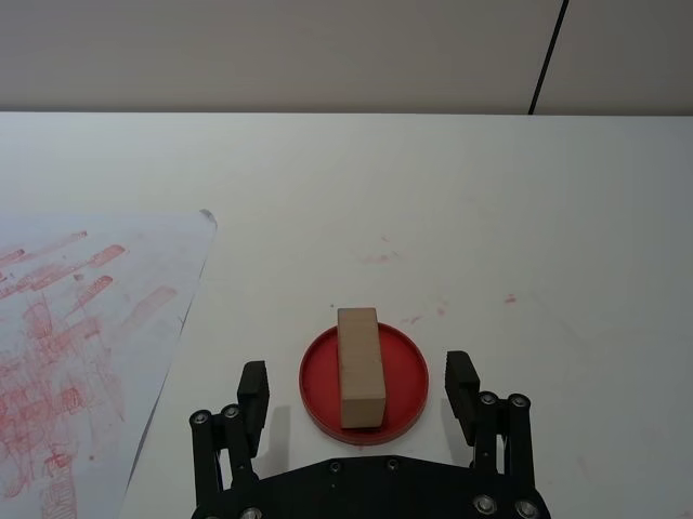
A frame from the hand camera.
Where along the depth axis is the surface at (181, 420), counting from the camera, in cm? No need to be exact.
21 cm
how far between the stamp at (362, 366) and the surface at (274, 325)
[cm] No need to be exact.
8 cm
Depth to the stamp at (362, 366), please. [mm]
186 mm
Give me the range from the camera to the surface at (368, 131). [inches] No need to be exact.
15 in
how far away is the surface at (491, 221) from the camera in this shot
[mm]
299 mm
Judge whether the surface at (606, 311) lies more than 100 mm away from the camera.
yes
